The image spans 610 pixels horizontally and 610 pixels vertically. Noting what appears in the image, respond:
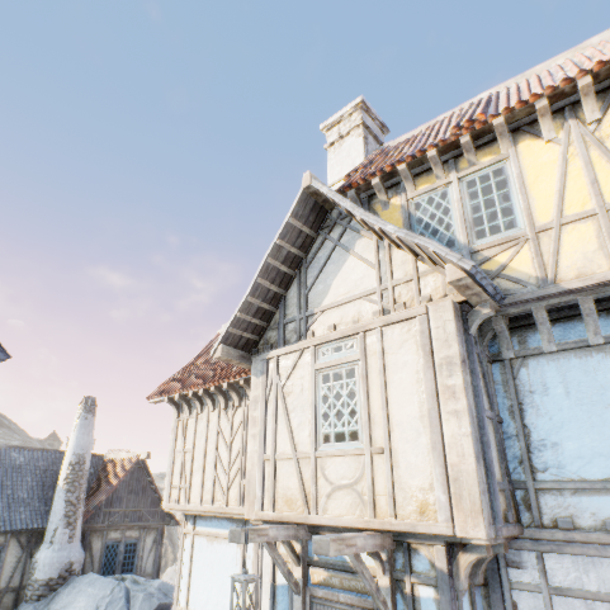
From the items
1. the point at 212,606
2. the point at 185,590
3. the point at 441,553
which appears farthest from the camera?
the point at 185,590

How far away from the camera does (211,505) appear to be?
9.05 metres

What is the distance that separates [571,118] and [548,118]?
29 centimetres

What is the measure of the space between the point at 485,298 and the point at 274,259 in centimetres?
389

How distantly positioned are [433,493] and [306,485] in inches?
81.2

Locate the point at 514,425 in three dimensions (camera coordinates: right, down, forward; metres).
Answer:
(2.93, 1.72, 5.83)

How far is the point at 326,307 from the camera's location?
755 centimetres

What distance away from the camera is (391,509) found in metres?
5.25

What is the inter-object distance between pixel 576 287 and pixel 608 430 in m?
1.83

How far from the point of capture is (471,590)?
5.03 m

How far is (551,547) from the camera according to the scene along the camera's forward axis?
5.04 meters

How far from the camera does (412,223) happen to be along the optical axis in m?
7.38

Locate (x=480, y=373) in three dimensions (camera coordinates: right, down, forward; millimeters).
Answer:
(2412, 978, 5790)

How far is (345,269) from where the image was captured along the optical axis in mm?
7619

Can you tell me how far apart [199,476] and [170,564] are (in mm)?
42400

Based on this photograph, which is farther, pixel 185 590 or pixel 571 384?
pixel 185 590

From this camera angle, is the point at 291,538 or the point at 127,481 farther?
the point at 127,481

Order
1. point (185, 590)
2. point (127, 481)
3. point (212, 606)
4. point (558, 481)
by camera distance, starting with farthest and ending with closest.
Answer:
point (127, 481), point (185, 590), point (212, 606), point (558, 481)

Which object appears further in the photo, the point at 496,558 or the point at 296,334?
the point at 296,334

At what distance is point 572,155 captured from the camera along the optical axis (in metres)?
6.26

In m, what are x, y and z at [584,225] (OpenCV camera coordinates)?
(3.67, -1.02, 5.80)

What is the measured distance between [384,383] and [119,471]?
15.6 metres

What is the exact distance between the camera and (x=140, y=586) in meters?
12.9
